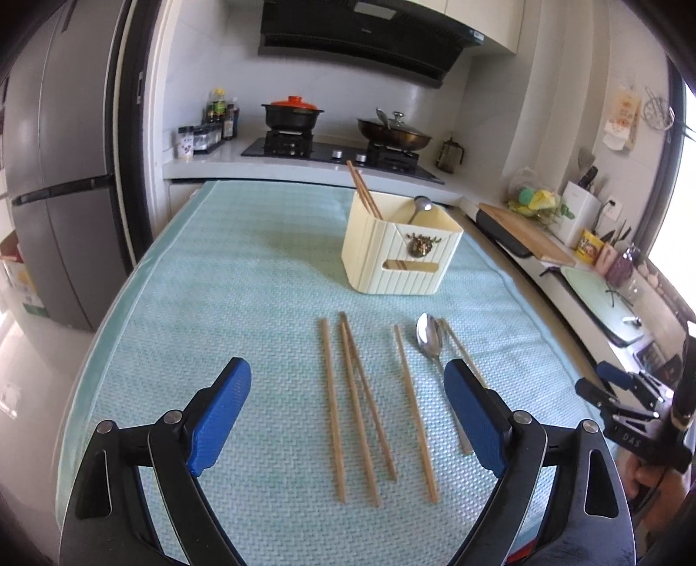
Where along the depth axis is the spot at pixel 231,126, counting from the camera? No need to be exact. About 956 millimetres.
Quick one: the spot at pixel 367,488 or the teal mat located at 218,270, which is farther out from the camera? The teal mat located at 218,270.
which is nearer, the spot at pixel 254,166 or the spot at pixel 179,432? The spot at pixel 179,432.
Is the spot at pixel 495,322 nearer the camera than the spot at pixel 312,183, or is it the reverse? The spot at pixel 495,322.
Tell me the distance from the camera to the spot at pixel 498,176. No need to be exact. About 929 millimetres.
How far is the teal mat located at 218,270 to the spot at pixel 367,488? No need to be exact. About 360 millimetres.
